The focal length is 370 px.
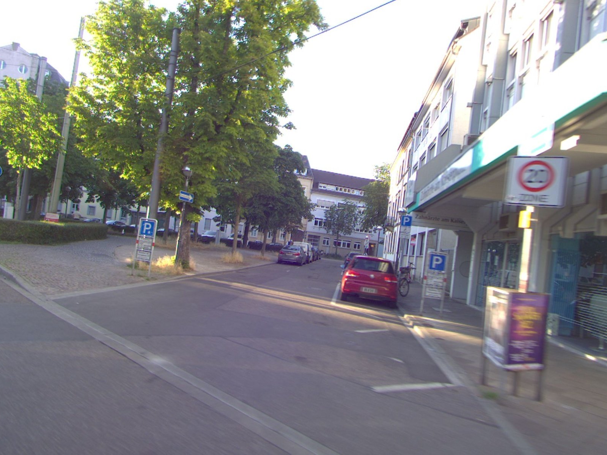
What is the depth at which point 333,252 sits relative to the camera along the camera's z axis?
230 ft

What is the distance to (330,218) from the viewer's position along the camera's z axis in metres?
64.9

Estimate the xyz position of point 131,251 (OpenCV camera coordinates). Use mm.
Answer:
(-9056, 1202, 19292)

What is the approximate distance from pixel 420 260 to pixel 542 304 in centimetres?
1619

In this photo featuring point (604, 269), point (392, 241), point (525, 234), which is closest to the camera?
point (525, 234)

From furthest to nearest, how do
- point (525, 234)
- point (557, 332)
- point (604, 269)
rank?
point (604, 269)
point (525, 234)
point (557, 332)

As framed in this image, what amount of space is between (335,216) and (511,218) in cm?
5269

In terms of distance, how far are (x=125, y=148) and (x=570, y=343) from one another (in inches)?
563

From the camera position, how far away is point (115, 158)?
1359 cm

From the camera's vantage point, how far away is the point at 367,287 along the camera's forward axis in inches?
435

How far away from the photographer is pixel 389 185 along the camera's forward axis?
5584 cm

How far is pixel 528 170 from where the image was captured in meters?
4.76

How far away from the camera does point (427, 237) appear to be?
23.2 meters

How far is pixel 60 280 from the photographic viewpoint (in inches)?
341

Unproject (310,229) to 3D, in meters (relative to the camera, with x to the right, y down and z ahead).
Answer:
(1.23, 0.34, 69.16)

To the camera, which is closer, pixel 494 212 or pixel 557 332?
pixel 557 332

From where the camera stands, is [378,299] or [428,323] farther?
[378,299]

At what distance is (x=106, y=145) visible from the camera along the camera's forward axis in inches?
594

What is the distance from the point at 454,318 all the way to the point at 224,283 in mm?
7191

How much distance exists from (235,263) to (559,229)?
15.9 m

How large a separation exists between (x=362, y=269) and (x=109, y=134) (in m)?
9.77

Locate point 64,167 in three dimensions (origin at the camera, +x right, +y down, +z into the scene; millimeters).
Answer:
(-15881, -3834, 24429)

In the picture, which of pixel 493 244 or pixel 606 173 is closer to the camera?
pixel 606 173
